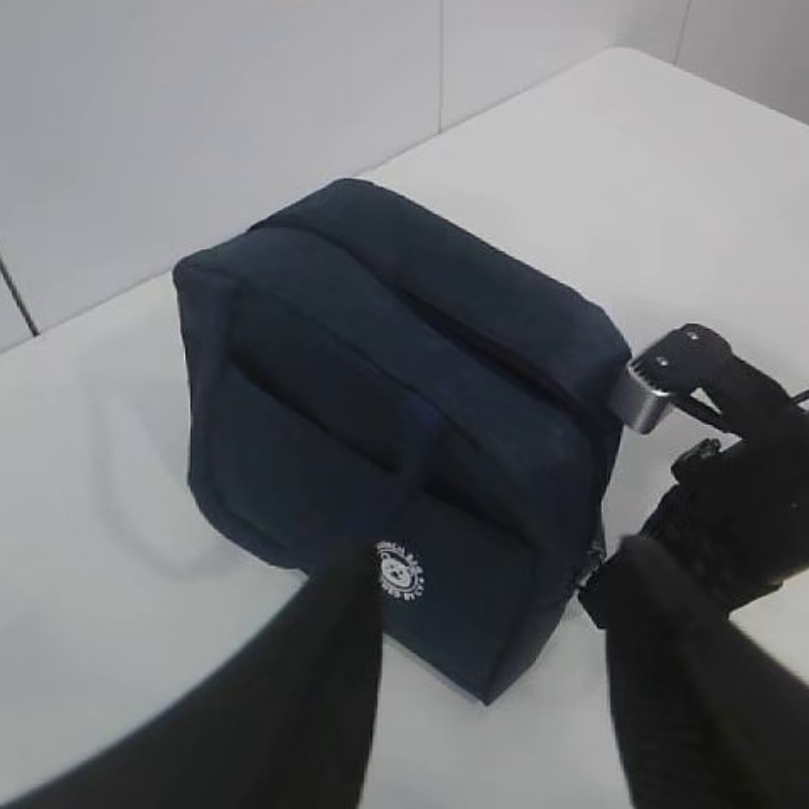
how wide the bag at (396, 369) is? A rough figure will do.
Around 22 centimeters.

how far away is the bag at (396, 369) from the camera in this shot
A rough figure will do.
Around 33 centimeters.

